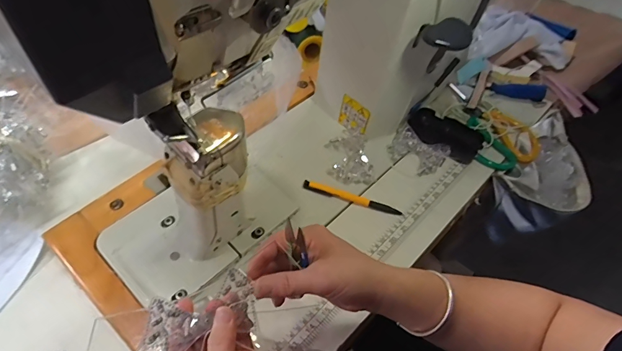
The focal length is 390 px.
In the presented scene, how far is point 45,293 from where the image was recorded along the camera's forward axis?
1.473 ft

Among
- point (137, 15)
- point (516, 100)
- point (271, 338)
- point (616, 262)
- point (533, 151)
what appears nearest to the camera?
point (137, 15)

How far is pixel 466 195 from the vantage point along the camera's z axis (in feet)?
1.802

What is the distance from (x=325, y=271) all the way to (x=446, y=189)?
295mm

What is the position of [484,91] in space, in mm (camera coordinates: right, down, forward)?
(298, -145, 671)

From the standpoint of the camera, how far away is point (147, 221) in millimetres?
471

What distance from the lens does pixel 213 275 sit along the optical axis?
0.448m

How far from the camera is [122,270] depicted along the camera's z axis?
445mm

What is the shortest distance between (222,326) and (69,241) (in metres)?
0.265

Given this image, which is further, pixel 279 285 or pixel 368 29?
pixel 368 29

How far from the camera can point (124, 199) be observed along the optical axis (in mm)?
498

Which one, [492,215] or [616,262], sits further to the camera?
[616,262]

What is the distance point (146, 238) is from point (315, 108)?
1.021 feet

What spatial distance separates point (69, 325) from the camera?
16.55 inches

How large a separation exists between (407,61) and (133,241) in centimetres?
40.1

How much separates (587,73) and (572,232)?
60.4 centimetres

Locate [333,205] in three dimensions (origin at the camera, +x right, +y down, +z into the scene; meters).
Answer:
(0.031, 0.040, 0.523)

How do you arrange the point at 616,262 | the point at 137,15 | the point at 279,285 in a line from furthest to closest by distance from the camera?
1. the point at 616,262
2. the point at 279,285
3. the point at 137,15

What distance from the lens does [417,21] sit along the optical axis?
441mm

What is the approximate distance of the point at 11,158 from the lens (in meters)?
0.473

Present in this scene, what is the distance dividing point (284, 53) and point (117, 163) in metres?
0.313

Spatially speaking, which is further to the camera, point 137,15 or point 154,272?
point 154,272

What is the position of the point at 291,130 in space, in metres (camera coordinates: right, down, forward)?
(-0.029, -0.067, 0.578)
